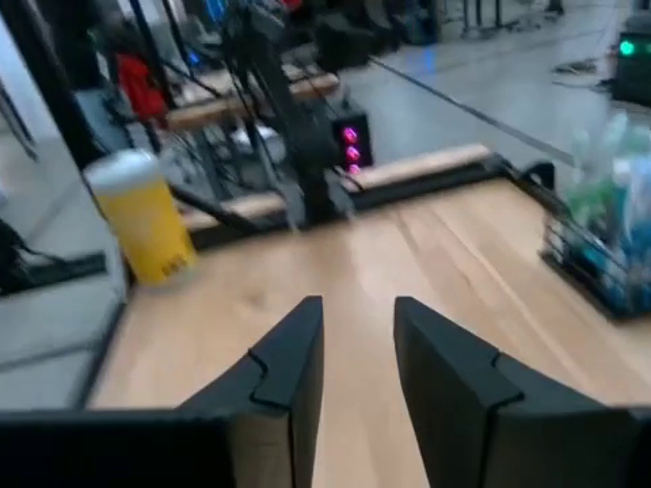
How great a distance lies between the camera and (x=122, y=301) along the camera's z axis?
739 mm

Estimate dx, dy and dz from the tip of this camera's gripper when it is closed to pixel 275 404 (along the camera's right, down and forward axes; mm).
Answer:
(-16, 4, -51)

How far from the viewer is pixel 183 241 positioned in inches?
29.22

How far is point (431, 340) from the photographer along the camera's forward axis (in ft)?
0.260

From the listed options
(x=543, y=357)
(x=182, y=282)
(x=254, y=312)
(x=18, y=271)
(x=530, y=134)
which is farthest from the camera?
(x=530, y=134)

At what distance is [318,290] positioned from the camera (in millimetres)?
665

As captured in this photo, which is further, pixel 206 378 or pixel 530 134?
pixel 530 134

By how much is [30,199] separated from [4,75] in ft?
5.912

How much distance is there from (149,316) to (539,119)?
3.357 metres

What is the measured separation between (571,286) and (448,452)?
0.574m

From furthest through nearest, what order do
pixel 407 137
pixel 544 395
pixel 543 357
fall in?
pixel 407 137 > pixel 543 357 > pixel 544 395

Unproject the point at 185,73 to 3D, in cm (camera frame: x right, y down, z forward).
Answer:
(-79.4, -96.2, 246.0)

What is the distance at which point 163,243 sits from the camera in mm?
709

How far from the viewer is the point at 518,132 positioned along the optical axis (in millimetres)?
3153

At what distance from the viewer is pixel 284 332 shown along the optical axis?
83 mm

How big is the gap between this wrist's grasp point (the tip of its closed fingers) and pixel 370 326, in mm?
478

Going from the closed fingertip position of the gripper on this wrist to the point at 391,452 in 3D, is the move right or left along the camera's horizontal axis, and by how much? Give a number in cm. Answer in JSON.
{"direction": "right", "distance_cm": 5.4}

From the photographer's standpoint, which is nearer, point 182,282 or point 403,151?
point 182,282

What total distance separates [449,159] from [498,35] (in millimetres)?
5816

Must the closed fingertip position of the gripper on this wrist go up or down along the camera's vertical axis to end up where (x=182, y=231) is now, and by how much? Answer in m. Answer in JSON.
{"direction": "up", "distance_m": 0.039}

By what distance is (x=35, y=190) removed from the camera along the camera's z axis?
422.3 cm

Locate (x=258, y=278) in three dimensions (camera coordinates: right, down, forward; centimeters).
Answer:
(-11.0, 5.7, 72.1)

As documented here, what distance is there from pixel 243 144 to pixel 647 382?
3184 millimetres

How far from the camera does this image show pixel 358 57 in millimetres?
477

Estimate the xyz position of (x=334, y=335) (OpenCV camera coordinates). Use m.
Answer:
(0.011, 0.119, 0.575)

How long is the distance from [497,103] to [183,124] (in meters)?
2.899

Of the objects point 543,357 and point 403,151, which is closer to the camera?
point 543,357
